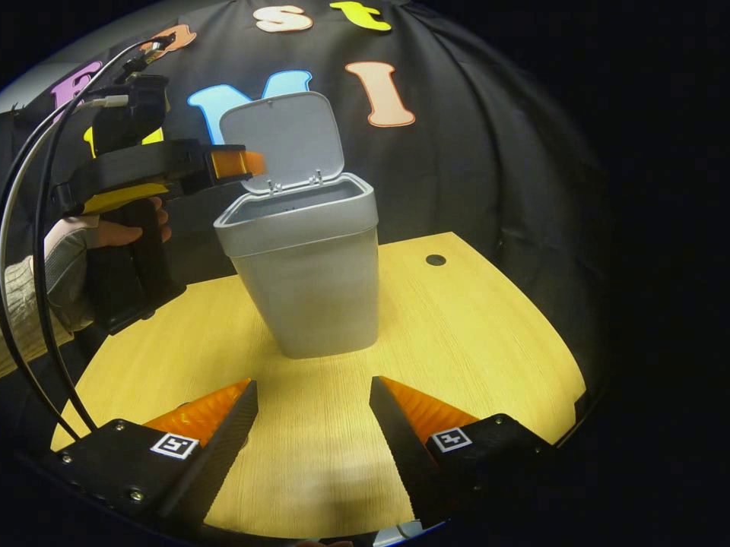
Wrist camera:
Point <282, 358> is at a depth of 37.1 centimetres.
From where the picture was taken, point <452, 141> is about 59.6 centimetres away.
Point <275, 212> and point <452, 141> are 57.9 centimetres apart.
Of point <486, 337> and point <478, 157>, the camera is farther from point <478, 157>.
